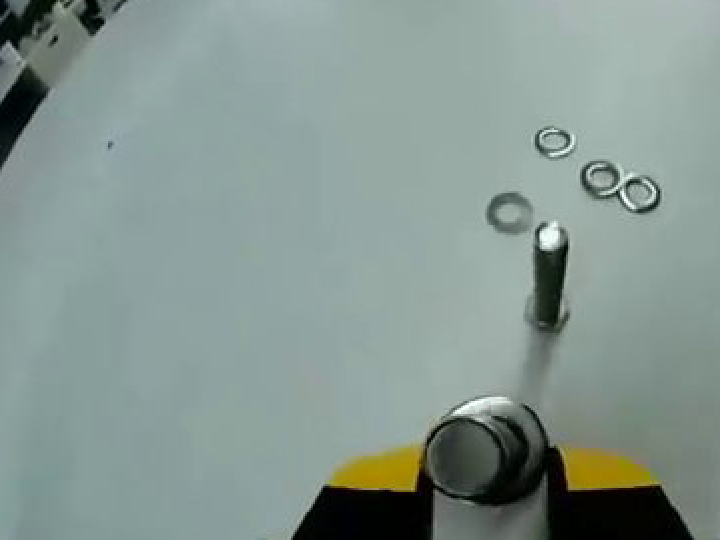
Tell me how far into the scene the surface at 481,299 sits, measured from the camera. 15.7 cm
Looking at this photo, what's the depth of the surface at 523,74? 19.6 cm
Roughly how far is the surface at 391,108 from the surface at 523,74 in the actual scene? 7.4 cm
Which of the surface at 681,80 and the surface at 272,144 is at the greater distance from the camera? the surface at 272,144
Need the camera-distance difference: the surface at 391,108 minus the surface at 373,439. 6.5 cm
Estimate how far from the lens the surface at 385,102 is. 22.2 cm
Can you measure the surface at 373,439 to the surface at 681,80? 23.3 cm
